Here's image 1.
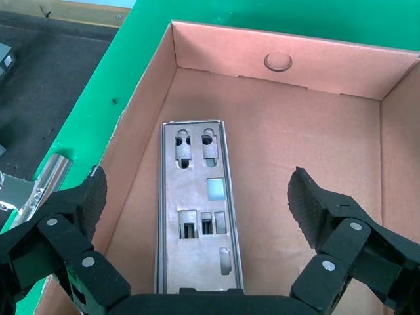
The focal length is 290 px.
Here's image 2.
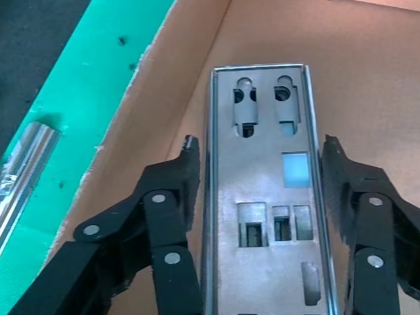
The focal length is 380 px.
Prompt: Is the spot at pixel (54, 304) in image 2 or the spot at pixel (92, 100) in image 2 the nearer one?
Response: spot at pixel (54, 304) in image 2

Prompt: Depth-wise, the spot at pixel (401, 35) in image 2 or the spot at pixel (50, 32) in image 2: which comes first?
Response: spot at pixel (401, 35) in image 2

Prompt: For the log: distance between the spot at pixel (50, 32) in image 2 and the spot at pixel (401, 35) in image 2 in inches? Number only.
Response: 11.6

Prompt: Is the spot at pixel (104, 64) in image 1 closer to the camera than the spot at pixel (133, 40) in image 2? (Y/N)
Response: N

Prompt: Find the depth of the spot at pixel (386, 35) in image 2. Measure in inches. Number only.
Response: 8.7

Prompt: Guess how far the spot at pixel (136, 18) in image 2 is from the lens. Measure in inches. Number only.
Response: 9.5

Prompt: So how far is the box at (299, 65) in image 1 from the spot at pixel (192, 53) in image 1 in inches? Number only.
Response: 3.6

